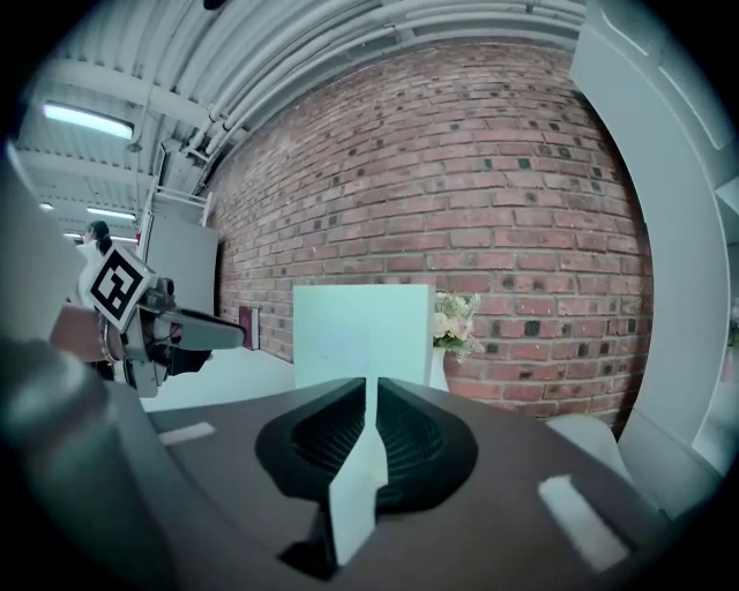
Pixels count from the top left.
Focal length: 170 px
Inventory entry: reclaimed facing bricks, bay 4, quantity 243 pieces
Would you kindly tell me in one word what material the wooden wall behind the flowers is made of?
Brick

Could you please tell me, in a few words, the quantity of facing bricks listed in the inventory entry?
243 pieces

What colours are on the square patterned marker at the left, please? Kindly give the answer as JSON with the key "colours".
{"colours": ["black", "white"]}

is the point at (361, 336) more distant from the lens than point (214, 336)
Yes

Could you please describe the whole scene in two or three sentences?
A wide, round-edged view shows dark gripper fingers in the foreground, with a pale, flat-faced object standing just beyond them. Behind it are some light-coloured flowers and a brick wall, and pipes run along the ceiling above. On the left there is a mechanical device carrying a black and white square marker, with a person in the background.

